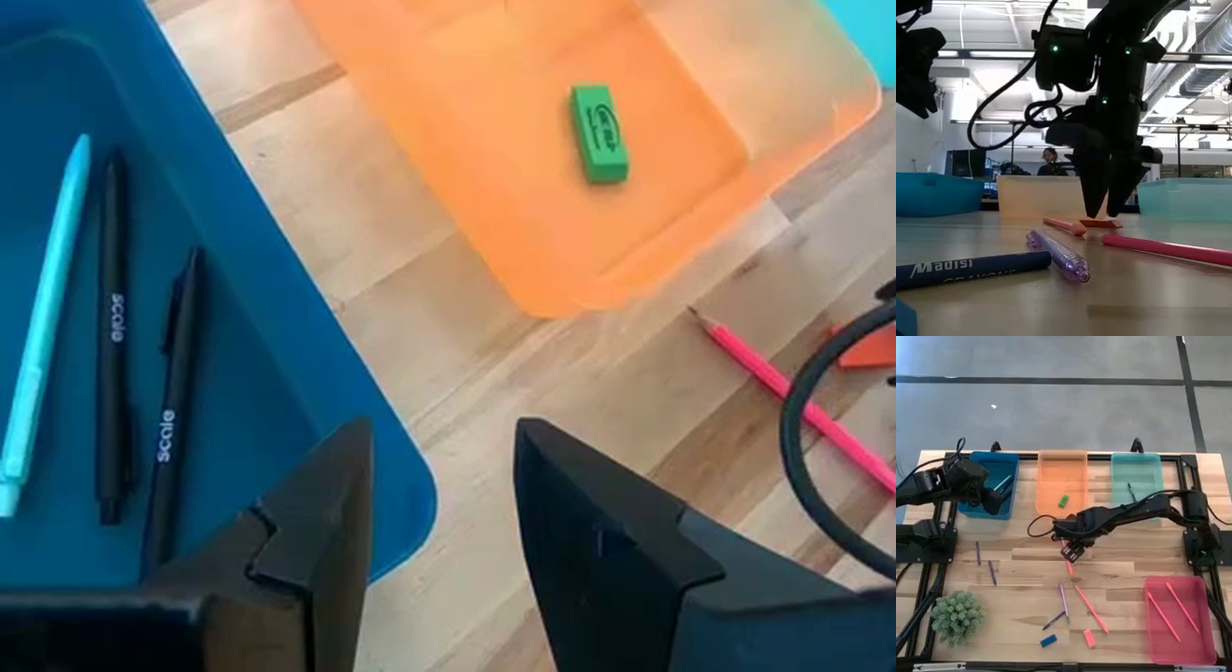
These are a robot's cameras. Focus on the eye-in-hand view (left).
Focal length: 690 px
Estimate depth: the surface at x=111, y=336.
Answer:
24.7 cm
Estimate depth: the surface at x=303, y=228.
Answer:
28.8 cm
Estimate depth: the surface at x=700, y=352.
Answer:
33.5 cm
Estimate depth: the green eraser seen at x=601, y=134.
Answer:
33.8 cm
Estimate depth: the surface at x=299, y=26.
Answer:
31.1 cm
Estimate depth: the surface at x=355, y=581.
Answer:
8.1 cm
